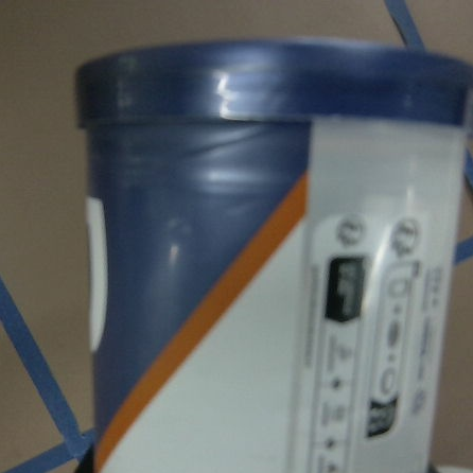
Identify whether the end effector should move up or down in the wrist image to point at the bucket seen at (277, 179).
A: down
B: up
B
